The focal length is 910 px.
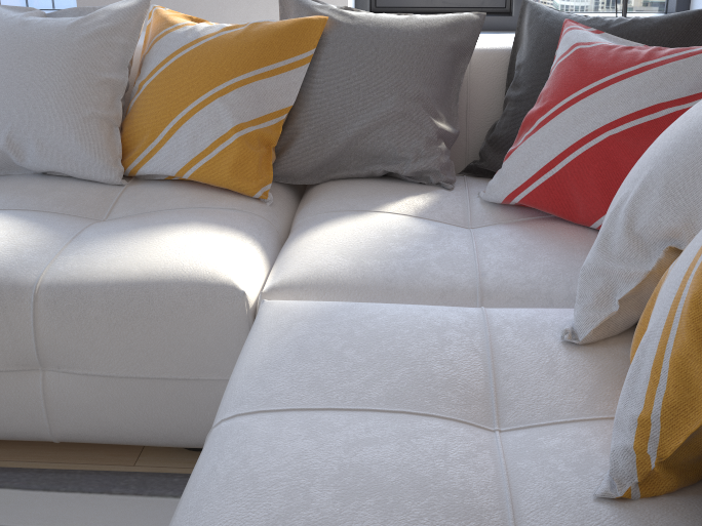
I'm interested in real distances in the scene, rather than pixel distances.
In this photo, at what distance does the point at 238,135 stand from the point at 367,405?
104 cm

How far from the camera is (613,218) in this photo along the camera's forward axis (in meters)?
1.43

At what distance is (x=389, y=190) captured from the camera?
7.06 feet

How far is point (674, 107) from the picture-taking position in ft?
5.93

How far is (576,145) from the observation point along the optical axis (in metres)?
1.88

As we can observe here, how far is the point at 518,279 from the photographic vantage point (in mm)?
1698

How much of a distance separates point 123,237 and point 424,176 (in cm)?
74

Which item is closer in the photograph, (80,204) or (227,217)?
(227,217)

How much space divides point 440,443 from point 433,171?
1120 millimetres

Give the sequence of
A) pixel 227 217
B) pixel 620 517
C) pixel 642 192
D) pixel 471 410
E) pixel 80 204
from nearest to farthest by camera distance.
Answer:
1. pixel 620 517
2. pixel 471 410
3. pixel 642 192
4. pixel 227 217
5. pixel 80 204

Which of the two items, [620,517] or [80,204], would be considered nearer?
[620,517]

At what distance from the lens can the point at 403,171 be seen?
220 cm

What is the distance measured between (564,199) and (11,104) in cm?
135

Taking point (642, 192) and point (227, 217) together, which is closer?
point (642, 192)

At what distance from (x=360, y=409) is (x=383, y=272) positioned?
1.63ft

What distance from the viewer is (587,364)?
135cm

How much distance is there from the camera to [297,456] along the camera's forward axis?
1149 mm

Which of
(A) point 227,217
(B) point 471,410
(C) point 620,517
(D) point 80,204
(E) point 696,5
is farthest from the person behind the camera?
(E) point 696,5

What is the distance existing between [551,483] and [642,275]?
1.30 feet

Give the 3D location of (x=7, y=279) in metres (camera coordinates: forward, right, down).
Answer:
(1.75, -0.66, 0.03)

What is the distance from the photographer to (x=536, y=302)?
166 centimetres

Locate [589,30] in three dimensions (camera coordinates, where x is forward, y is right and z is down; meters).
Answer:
(2.10, 0.56, -0.54)

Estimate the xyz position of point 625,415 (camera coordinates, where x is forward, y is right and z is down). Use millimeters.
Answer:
(1084, 326, 181)
